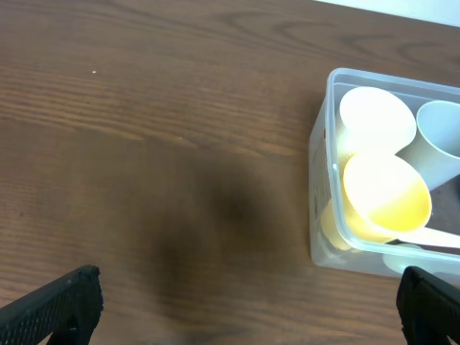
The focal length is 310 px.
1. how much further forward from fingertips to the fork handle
199 millimeters
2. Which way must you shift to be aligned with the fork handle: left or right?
right
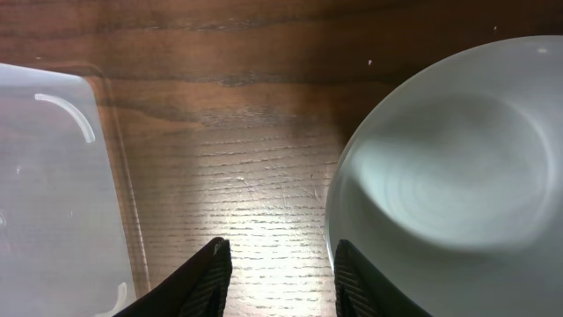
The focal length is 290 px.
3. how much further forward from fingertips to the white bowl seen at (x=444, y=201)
48 millimeters
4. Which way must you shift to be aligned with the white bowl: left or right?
right
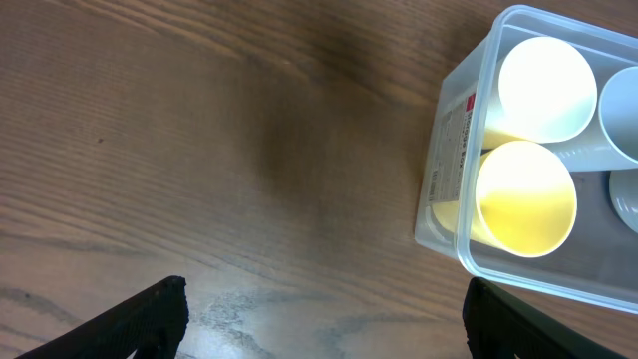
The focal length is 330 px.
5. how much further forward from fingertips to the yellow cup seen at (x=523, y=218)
135 millimeters
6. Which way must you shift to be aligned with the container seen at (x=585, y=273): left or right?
right
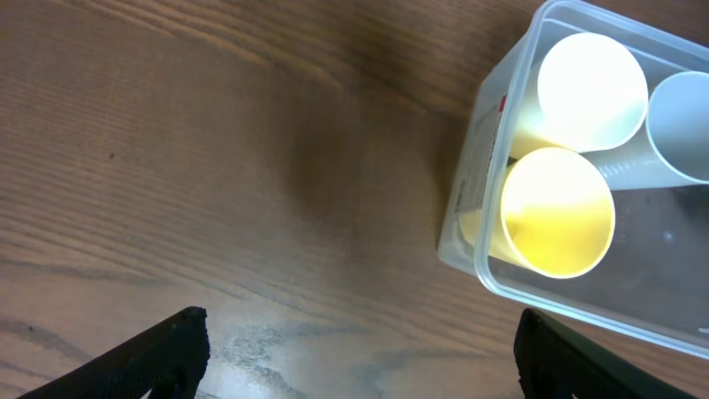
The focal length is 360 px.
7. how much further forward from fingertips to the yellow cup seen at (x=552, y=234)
150 millimeters
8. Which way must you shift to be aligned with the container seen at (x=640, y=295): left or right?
right
